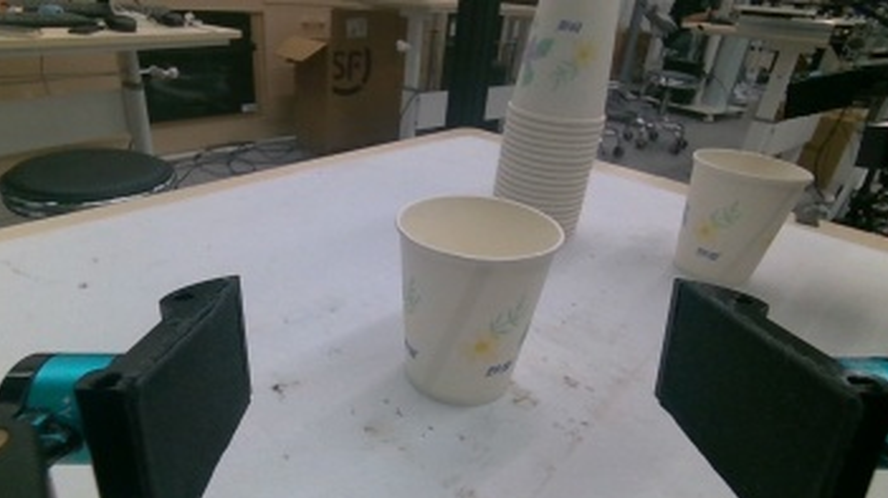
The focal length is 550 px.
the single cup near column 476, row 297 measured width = 0.06 m
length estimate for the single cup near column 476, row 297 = 0.10 m
